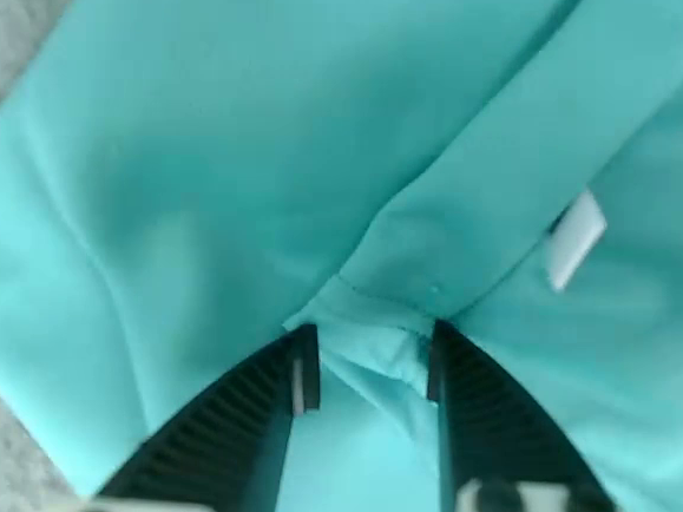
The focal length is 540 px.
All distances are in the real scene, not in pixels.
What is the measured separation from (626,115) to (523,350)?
0.186 ft

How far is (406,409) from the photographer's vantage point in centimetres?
13.2

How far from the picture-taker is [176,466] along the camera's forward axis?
8.7 centimetres

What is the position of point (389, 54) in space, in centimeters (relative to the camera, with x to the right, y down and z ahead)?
(1.1, -4.4, 11.8)

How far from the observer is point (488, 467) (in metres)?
0.084

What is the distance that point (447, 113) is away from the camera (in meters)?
0.118

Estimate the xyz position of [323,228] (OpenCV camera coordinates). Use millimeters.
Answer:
(-5, -7, 136)

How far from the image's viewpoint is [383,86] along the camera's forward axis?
0.397ft

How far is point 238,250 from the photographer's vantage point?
0.137 meters

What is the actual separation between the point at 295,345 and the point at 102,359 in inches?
2.31

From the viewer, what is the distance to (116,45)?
0.117 metres

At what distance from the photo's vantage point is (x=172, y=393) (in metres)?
0.142

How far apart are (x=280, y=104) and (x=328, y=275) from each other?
44mm

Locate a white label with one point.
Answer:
[576,238]
